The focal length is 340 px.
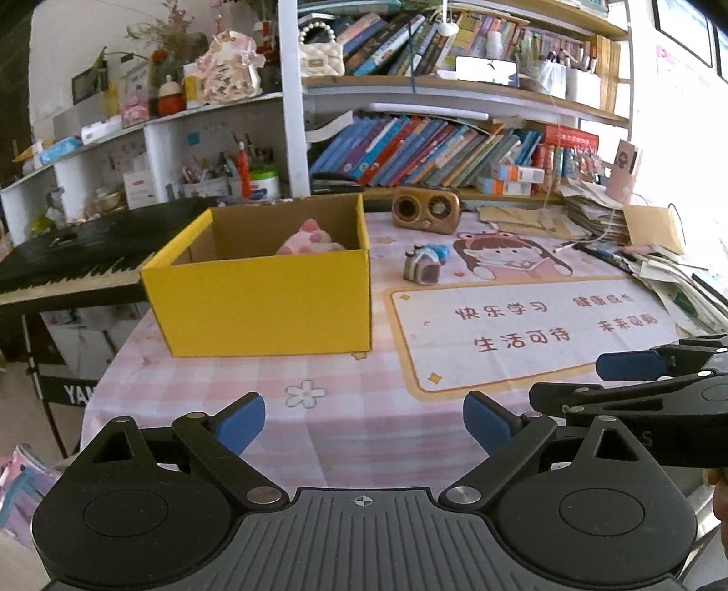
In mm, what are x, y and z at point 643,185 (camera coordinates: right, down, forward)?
(717, -333, 611)

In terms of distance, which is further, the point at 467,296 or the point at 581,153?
the point at 581,153

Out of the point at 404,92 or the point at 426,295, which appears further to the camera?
the point at 404,92

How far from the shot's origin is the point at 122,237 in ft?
2.066

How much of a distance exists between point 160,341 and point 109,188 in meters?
0.890

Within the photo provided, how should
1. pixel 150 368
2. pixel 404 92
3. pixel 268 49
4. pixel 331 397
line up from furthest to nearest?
pixel 404 92
pixel 268 49
pixel 150 368
pixel 331 397

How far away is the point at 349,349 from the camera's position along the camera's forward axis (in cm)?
35.7

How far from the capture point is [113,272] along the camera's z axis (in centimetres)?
54.3

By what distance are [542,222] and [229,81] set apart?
0.777m

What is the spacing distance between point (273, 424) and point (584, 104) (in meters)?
0.974

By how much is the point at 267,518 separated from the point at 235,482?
0.014m

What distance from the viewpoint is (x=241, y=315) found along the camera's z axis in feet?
1.066

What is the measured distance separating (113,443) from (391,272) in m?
0.466

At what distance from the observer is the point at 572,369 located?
323 millimetres

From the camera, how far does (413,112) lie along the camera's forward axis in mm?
710

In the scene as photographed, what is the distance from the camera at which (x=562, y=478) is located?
0.058 meters

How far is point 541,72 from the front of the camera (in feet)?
1.897

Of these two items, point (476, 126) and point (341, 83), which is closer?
point (341, 83)

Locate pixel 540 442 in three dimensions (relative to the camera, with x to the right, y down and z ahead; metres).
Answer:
(0.045, 0.033, 0.075)

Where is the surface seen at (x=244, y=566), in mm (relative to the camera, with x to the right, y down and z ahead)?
(-19, 40, 40)

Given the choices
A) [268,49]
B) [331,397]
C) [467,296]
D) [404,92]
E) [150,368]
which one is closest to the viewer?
[331,397]

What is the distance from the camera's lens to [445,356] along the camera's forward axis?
0.352 metres

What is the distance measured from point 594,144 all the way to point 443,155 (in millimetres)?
509
